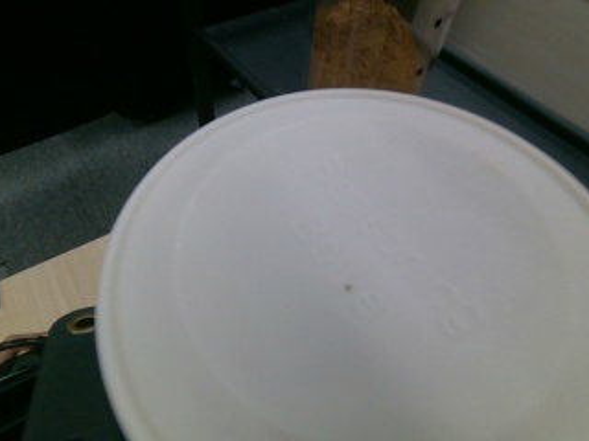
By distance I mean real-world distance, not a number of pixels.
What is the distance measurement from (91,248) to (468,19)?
5.054ft

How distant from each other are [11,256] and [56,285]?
928mm

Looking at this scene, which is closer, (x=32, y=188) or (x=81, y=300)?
(x=81, y=300)

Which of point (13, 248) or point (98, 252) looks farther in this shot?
point (13, 248)

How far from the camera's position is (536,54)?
1376mm

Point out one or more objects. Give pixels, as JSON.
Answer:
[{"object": "white lid", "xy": [376, 276]}]

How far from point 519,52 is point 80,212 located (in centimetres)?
161.9

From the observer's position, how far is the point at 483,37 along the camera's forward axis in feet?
4.846

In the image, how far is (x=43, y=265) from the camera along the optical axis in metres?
0.494

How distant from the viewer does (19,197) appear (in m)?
1.344

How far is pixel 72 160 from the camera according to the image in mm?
1465

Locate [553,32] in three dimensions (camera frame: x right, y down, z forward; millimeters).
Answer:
(837, -612, 1303)

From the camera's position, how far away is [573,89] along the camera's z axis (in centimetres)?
135.1

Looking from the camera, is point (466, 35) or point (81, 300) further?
point (466, 35)

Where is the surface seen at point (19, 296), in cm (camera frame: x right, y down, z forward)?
(-32.6, 9.1, 46.4)

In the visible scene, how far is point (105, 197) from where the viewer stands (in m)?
1.377

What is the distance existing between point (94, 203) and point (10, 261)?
0.307 m

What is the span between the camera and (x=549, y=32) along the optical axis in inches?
51.50
